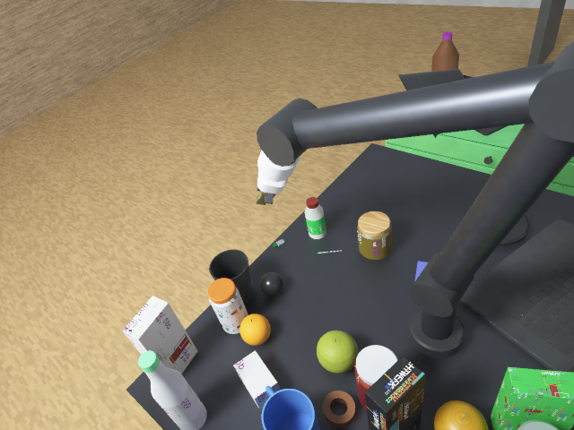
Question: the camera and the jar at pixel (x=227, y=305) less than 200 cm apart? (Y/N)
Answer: Y.

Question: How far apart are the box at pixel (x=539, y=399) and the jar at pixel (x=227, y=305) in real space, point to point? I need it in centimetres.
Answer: Around 54.7 cm, point to point.

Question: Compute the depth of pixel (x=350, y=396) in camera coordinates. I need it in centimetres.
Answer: About 79.7 cm from the camera.

